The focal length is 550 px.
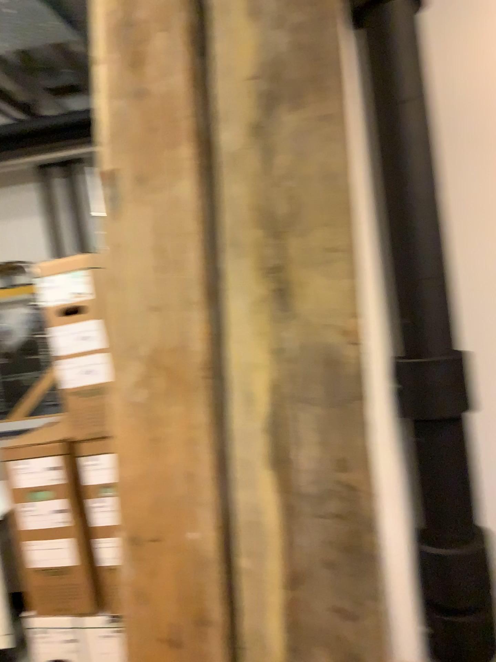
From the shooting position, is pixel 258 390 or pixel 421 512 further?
pixel 421 512

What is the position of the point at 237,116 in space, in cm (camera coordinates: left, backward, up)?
(2, -110, 42)

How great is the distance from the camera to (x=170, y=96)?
118cm

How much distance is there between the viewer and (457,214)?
4.94ft

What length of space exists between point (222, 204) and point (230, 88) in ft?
0.77

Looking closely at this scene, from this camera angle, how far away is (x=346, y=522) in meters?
1.03

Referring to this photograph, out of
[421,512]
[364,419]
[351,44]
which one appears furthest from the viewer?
[421,512]

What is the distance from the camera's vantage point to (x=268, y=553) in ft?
3.41

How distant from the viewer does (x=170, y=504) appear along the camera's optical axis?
1.18 m

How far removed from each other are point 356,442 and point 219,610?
0.44 m

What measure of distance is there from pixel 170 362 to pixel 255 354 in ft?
0.74

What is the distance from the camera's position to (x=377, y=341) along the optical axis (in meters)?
1.07

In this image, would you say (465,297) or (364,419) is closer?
(364,419)

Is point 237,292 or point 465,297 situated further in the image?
point 465,297

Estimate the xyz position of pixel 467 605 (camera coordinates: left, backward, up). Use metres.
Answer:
(-0.65, -1.62, -0.83)

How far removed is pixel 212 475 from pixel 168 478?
0.13 meters

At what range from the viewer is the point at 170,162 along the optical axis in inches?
46.9

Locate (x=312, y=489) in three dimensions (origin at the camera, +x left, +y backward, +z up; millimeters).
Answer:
(-121, -1014, -304)

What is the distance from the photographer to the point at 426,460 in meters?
1.53

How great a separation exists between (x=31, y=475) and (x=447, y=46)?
1.83 meters

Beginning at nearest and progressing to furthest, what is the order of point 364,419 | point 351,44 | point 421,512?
point 364,419 → point 351,44 → point 421,512

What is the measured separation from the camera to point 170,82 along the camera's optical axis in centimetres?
118

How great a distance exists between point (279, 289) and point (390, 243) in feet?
1.10
